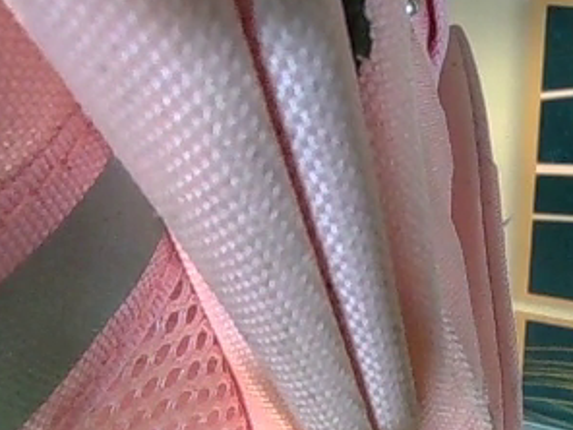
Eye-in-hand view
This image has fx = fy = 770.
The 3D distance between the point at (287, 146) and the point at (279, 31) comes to 1.0 cm.
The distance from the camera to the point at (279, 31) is 6.4 cm.
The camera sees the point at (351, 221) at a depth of 7.1 cm.
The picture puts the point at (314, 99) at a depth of 6.6 cm.
